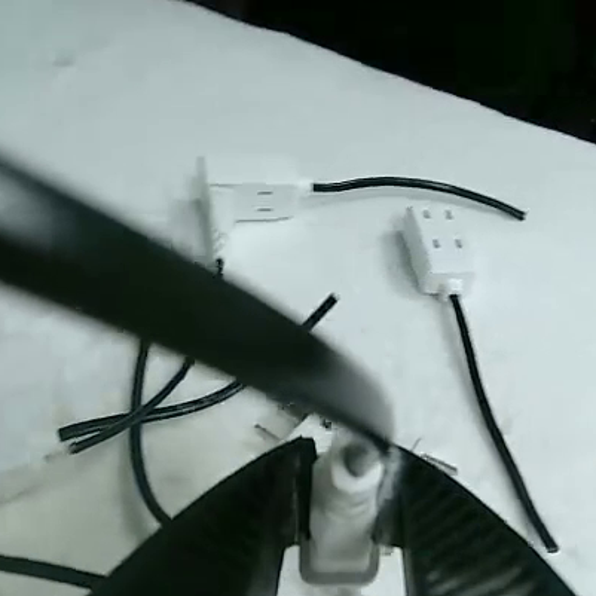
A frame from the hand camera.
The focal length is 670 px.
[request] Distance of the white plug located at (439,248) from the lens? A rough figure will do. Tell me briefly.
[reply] It's 33 centimetres away.
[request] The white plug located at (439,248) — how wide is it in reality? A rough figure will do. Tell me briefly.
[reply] Just about 3 centimetres.
